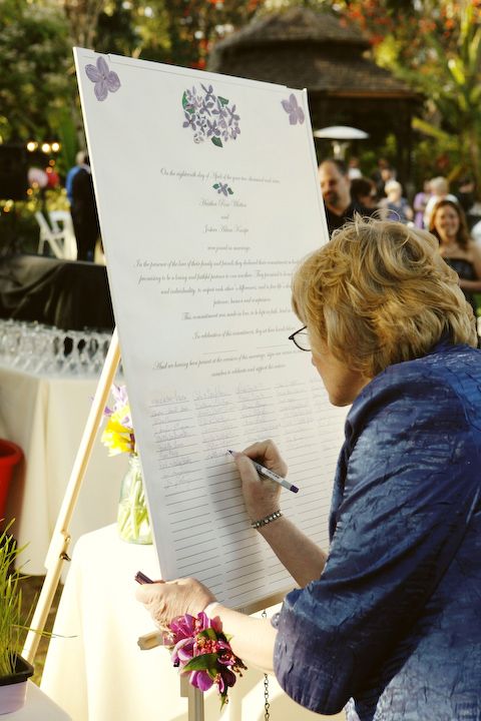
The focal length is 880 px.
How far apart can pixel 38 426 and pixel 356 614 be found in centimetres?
274

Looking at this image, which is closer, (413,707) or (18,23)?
(413,707)

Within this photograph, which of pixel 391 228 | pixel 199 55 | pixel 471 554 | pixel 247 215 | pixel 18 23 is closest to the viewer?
pixel 471 554

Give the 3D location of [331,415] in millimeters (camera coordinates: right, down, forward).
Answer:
(209, 126, 2029)

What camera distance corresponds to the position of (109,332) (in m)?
4.20

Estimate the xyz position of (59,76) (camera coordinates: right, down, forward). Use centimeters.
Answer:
(-323, -508, 1571)

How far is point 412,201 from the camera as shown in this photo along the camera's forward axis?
60.1 ft

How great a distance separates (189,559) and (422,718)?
0.58 m

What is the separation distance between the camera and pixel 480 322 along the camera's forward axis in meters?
8.23

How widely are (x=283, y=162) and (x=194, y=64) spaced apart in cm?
2066

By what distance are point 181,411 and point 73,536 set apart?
2.08m

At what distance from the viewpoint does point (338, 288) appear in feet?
4.30

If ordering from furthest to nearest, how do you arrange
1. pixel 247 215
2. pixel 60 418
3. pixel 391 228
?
pixel 60 418
pixel 247 215
pixel 391 228

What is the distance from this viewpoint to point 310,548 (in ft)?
5.50

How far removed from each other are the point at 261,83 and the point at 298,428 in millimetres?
777

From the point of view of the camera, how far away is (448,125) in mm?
22672

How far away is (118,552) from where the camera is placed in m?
2.14

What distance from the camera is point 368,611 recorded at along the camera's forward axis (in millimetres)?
1142

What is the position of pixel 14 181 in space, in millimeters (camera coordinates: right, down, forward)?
(-1852, -1466, 7203)

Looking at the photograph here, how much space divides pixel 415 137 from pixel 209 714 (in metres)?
22.1

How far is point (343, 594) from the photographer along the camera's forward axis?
1157 millimetres

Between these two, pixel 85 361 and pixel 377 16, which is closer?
pixel 85 361

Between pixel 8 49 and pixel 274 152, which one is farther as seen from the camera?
pixel 8 49
